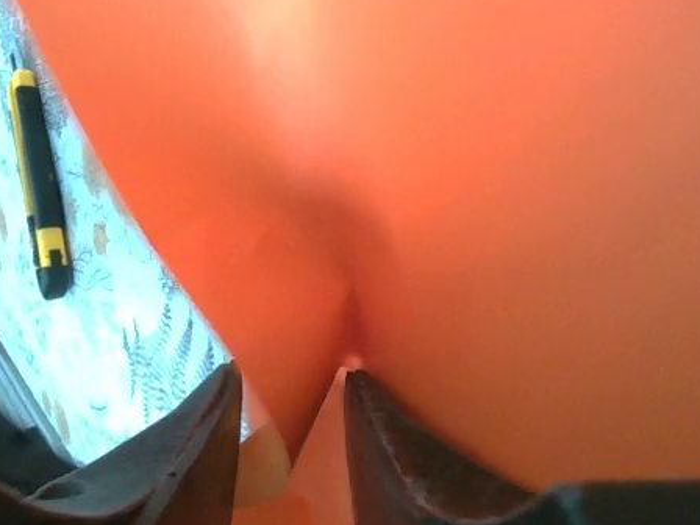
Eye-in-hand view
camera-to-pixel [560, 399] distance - 0.124m
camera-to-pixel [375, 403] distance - 0.115m
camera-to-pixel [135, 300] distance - 0.312m
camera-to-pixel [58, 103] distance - 0.353m
